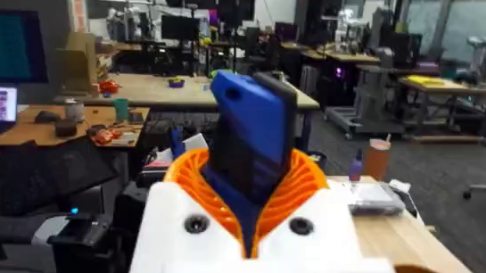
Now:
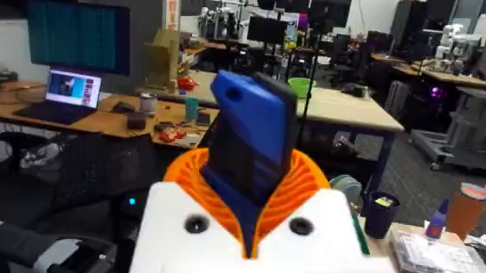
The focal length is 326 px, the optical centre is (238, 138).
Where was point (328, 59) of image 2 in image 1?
[243, 52]
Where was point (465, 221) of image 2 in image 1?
[377, 167]
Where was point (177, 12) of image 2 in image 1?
[84, 15]
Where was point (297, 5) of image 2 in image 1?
[205, 2]
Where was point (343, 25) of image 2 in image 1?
[251, 18]
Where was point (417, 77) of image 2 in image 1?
[323, 60]
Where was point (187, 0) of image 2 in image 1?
[92, 2]
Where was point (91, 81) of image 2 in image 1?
[5, 93]
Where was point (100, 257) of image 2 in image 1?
[93, 223]
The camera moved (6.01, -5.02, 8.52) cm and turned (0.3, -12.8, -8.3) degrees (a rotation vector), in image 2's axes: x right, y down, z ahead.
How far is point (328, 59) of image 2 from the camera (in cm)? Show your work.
In image 1: (243, 52)
Lens distortion: small
Without the rotation = (243, 52) rotated by (-0.3, 12.8, 8.3) degrees = (330, 58)
Disparity in x = 330 - 328 = 2 px, too small to triangulate
Depth by eye: about 615.2 cm
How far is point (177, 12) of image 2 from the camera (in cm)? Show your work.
In image 1: (84, 15)
Lens distortion: small
Without the rotation = (84, 15) rotated by (-0.3, 12.8, 8.3) degrees = (183, 11)
Disparity in x = 183 - 177 = 6 px, too small to triangulate
Depth by eye: about 344.7 cm
